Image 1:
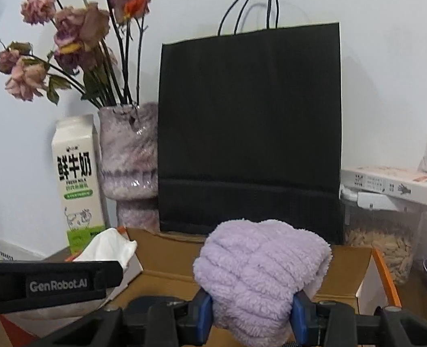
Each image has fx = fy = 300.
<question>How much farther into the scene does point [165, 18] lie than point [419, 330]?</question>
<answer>46.3 centimeters</answer>
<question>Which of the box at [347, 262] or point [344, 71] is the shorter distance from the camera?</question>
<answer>the box at [347, 262]</answer>
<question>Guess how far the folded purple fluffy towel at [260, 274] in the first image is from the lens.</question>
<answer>11.8 centimeters</answer>
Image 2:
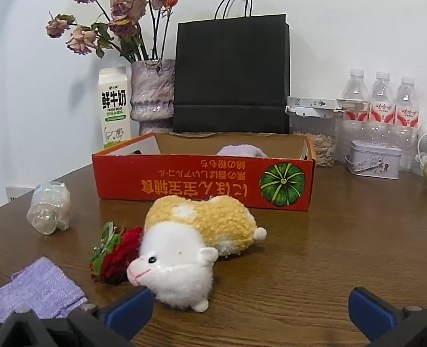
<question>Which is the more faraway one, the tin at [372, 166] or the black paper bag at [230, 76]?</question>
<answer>the black paper bag</answer>
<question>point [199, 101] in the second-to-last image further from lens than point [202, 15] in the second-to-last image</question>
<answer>no</answer>
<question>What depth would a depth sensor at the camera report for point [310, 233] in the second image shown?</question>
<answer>33.1 centimeters</answer>
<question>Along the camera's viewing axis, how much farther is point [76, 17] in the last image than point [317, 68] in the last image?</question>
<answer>18.3 centimeters</answer>
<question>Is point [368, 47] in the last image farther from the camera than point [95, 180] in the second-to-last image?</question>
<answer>yes</answer>
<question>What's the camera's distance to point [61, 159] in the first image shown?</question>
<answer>45.5 centimeters</answer>
